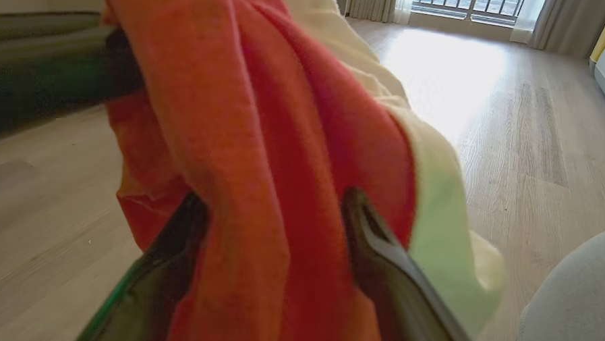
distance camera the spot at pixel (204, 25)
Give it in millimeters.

~79 millimeters.

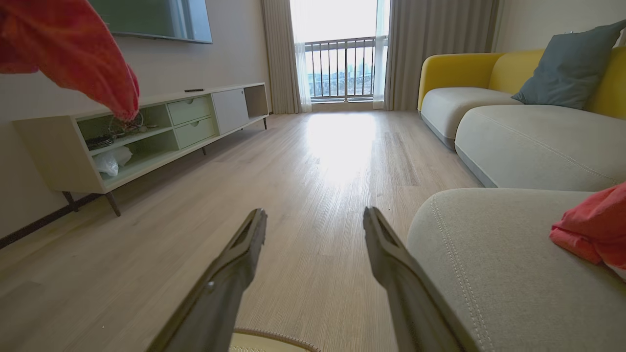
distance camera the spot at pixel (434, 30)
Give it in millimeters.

~2967 millimeters.

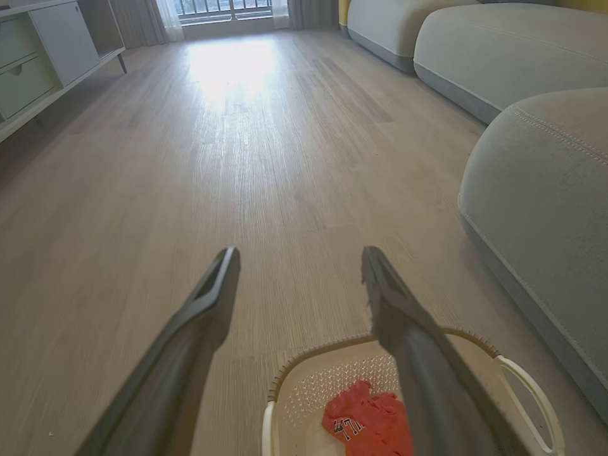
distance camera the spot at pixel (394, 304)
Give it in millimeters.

~79 millimeters.

